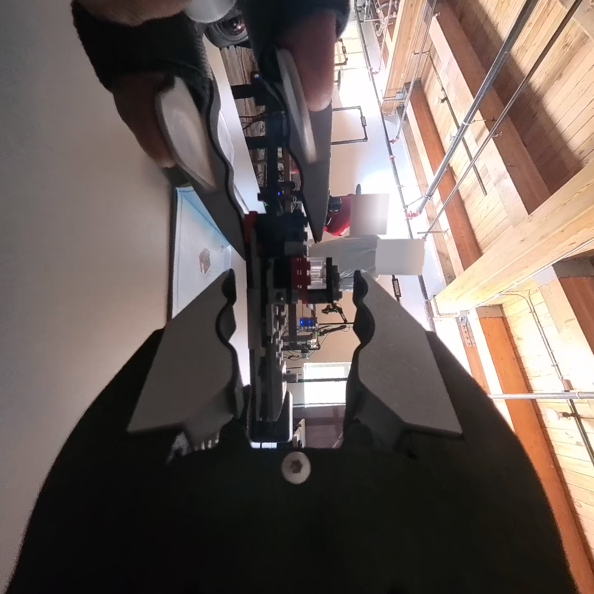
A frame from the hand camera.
3D distance between point (350, 496) and point (170, 127):
12 centimetres
sensor-to-point (448, 211) distance:
405 centimetres
deeper of point (350, 496) and point (69, 185):
point (69, 185)
point (584, 416) z-depth:
242 centimetres
